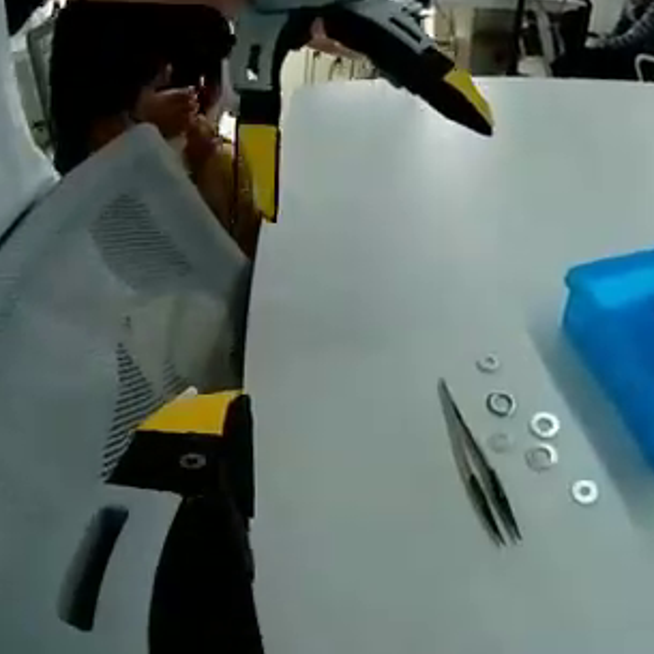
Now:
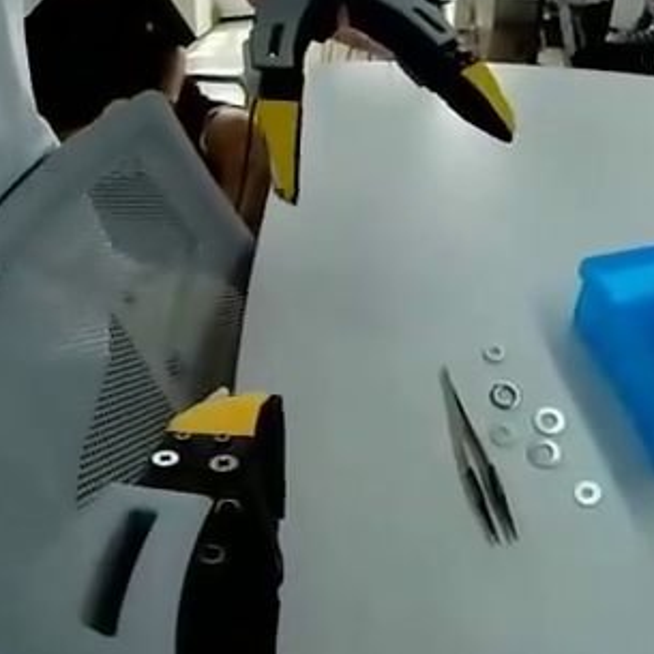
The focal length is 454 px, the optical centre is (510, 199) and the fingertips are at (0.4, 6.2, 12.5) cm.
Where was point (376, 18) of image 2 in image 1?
[352, 28]
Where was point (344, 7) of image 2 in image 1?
[319, 19]
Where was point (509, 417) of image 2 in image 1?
[506, 423]
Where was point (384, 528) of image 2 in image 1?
[392, 537]
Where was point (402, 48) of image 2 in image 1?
[379, 56]
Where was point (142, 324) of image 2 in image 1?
[143, 349]
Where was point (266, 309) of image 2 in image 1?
[266, 333]
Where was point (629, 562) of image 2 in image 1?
[630, 560]
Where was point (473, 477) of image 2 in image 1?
[476, 483]
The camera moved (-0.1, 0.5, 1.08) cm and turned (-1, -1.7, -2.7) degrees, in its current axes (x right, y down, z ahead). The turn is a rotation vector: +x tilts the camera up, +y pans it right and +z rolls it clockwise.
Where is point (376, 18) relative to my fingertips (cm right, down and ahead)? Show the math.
Same point in image 1: (352, 28)
Lens distortion: too large to triangulate
Depth by eye ≈ 25.0 cm
Right of the camera ≈ -8.1 cm
Down from the camera ≈ -10.9 cm
Offset = (right, down, depth) − fingertips = (-8.1, -10.9, 25.0) − (0.4, 6.2, 12.5) = (-8.5, -17.1, 12.5) cm
Would the fingertips close on that exact spot? no
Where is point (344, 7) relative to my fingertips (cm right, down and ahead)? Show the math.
Same point in image 1: (319, 19)
Lens distortion: too large to triangulate
Depth by eye ≈ 24.9 cm
Right of the camera ≈ -10.2 cm
Down from the camera ≈ -11.8 cm
Offset = (right, down, depth) − fingertips = (-10.2, -11.8, 24.9) − (0.4, 6.2, 12.5) = (-10.6, -18.0, 12.4) cm
Would the fingertips close on that exact spot? no
